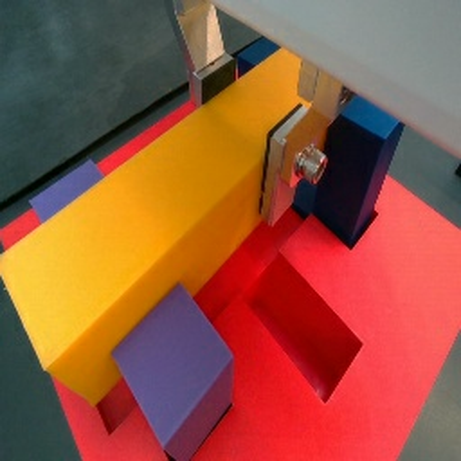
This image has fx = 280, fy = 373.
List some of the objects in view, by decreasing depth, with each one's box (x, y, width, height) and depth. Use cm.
dark blue block: [292, 180, 25, 38]; 20.7 cm
dark blue block: [236, 38, 43, 39]; 18.5 cm
dark blue block: [315, 97, 88, 150]; 14.0 cm
purple block: [29, 160, 74, 61]; 13.0 cm
purple block: [113, 285, 121, 176]; 9.3 cm

